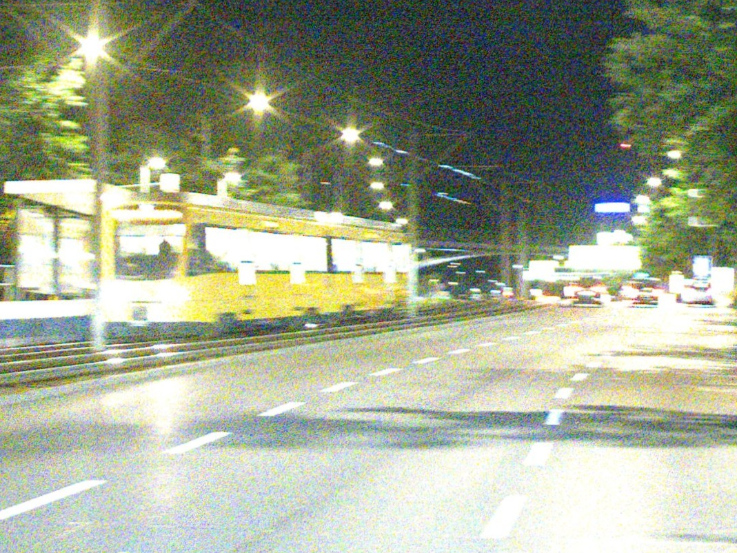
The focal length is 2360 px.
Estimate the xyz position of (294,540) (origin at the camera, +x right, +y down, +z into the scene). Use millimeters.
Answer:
(-453, 1590, 14318)

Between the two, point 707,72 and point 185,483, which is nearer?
point 185,483

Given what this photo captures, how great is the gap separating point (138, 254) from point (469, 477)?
41378 mm

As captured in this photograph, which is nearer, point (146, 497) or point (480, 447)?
point (146, 497)

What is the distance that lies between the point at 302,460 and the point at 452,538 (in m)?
5.97

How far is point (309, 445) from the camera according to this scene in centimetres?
2239

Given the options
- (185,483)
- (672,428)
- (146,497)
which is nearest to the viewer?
(146,497)

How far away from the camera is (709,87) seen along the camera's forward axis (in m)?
51.8

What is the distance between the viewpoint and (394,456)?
2127 centimetres

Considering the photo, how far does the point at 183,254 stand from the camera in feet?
197

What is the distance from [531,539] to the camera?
48.0ft

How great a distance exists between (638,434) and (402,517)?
9697 millimetres

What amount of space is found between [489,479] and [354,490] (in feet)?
5.81

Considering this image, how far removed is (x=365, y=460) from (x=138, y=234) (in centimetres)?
3968

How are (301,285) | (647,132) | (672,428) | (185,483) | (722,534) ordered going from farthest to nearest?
(301,285), (647,132), (672,428), (185,483), (722,534)

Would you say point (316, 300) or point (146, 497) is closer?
point (146, 497)

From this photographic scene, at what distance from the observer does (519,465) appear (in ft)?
68.0

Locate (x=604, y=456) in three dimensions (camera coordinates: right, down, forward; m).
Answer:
(2.19, 1.66, 21.95)

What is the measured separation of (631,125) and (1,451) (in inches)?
1450

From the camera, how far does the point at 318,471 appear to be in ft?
63.8

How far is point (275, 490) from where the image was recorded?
17694 mm

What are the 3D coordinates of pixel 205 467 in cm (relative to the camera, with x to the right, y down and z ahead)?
(-135, 158, 1965)

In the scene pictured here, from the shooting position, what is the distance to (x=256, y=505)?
1646 cm
